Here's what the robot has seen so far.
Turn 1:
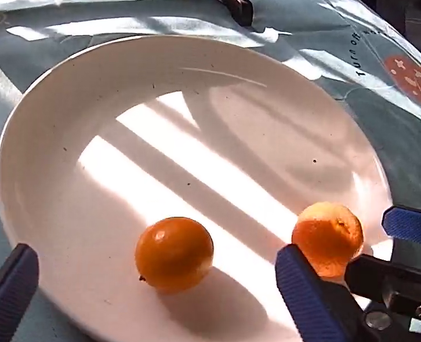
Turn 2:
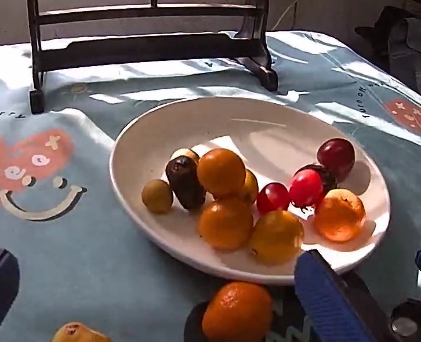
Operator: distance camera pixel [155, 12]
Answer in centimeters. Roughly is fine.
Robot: About 47 cm.
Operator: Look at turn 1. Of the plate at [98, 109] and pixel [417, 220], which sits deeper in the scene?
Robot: The plate at [98, 109].
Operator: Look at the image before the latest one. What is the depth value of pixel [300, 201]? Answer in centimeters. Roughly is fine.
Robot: About 24 cm.
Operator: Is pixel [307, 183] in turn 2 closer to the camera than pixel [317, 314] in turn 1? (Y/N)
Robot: N.
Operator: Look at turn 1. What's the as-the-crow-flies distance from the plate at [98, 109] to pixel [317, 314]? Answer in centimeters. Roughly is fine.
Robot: About 21 cm.
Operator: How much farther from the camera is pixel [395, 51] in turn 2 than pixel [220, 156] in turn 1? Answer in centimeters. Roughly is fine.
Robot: 85 cm.
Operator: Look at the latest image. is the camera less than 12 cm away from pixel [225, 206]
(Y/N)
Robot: N.
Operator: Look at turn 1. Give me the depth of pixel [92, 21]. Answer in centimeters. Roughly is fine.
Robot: About 33 cm.
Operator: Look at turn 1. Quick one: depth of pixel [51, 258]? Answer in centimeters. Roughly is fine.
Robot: About 16 cm.
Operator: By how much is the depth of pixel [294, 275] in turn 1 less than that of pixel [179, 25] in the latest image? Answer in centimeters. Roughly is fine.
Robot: 99 cm.
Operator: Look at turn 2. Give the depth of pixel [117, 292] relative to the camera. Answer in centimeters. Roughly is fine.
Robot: About 23 cm.
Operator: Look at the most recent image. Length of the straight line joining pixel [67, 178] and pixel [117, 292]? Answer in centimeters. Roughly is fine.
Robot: About 13 cm.
